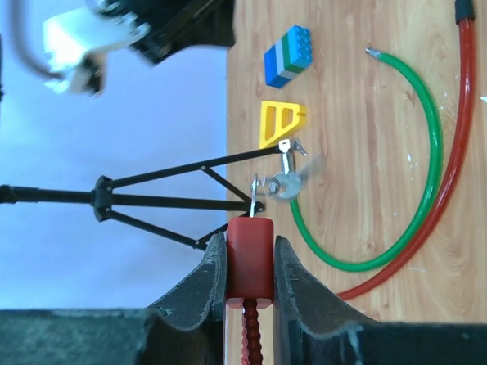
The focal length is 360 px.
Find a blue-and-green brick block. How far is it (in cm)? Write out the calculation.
Pixel: (288, 57)
Opposite edges: (266, 80), (309, 37)
Size in pixels = sqrt((309 - 266)**2 + (80 - 37)**2) = 61 px
Actual size ~ 10.5 cm
Distance = focal length * actual size / size in pixels = 360 * 10.5 / 61 = 62.0 cm
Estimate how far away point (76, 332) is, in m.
0.033
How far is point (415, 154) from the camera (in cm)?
41.8
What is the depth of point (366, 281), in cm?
46.0
